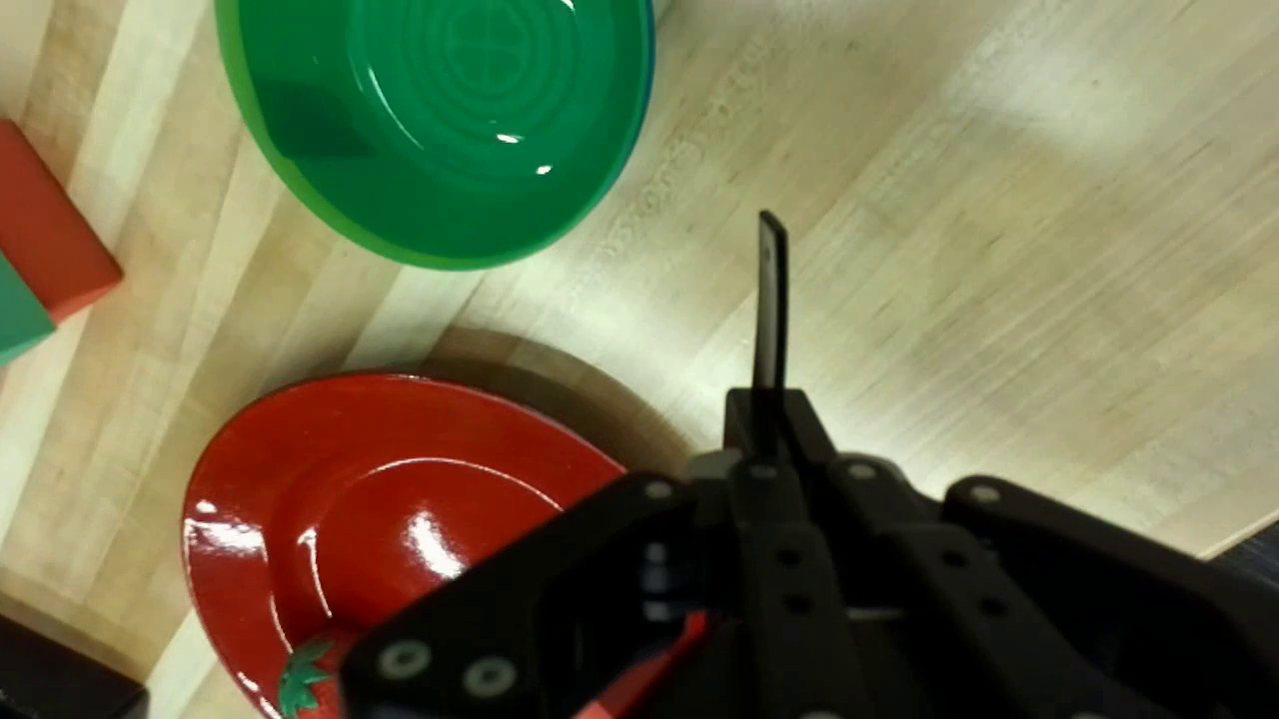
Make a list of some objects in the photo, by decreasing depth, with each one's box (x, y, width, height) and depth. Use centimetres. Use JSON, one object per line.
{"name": "red plate", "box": [183, 374, 440, 345], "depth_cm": 32.9}
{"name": "red block", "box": [0, 120, 122, 204], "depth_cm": 28.9}
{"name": "green bowl", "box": [216, 0, 438, 270], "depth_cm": 24.7}

